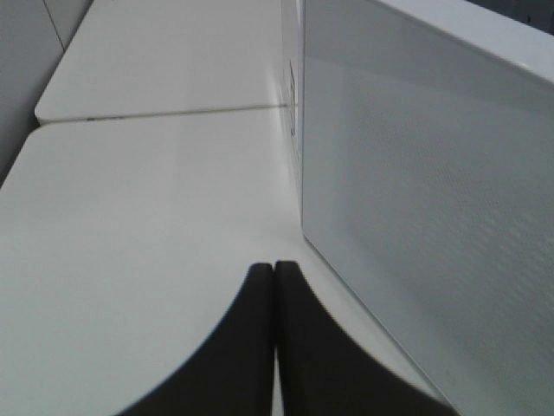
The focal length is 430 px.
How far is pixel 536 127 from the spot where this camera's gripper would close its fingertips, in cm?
12.3

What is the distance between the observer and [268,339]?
3.47 inches

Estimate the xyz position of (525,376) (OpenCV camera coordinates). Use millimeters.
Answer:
(133, 100, 229)

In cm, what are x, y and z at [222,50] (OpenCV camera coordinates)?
(-8.7, -22.5, 69.8)

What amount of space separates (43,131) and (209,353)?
58.0 cm

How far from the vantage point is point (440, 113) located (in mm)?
205

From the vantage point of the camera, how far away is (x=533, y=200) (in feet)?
0.60

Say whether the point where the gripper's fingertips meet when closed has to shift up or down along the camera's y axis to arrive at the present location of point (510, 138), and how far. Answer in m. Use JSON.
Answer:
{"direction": "up", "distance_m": 0.053}

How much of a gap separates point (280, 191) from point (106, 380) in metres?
0.24

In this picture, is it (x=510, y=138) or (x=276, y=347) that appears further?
(x=510, y=138)

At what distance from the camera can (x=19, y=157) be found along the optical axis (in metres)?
0.53

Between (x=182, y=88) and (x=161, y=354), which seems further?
(x=182, y=88)

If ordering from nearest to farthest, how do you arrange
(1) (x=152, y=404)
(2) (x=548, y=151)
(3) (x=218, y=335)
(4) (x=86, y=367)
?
(1) (x=152, y=404) < (3) (x=218, y=335) < (2) (x=548, y=151) < (4) (x=86, y=367)

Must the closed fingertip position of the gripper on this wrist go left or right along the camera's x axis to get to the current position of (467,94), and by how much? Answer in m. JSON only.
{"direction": "right", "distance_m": 0.083}

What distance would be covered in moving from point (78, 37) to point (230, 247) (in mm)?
546

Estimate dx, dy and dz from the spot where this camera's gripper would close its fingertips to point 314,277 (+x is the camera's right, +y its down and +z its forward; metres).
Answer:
(0.036, 0.050, 0.272)

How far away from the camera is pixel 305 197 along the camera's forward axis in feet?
1.24

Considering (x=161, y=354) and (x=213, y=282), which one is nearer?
(x=161, y=354)

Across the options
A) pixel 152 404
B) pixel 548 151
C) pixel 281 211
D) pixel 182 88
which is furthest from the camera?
pixel 182 88

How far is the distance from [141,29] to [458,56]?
0.70 metres

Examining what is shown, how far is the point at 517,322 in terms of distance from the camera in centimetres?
21.8

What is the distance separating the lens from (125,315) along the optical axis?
0.37 m

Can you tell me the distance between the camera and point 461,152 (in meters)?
0.20

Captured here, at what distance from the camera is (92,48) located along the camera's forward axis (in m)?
0.72

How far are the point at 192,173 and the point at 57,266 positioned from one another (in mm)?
168

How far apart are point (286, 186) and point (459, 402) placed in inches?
10.20

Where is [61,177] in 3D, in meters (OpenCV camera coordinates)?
(-0.249, -0.014, 0.502)
